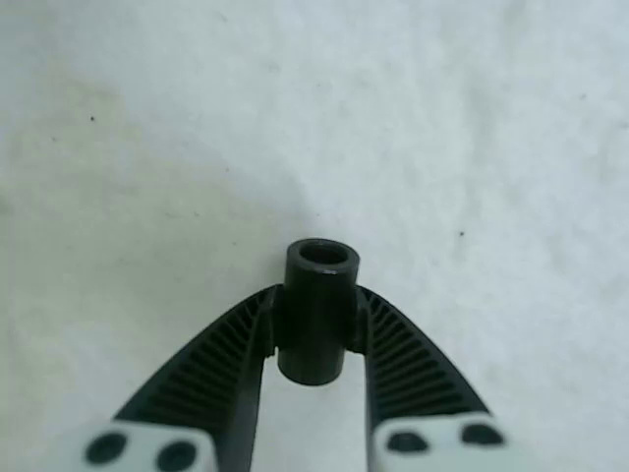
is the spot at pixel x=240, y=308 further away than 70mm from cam Yes
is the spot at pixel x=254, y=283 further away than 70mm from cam Yes
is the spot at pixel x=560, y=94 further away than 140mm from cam No
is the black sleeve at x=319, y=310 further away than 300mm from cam No
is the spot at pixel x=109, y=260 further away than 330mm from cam No
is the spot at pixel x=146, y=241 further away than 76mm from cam Yes
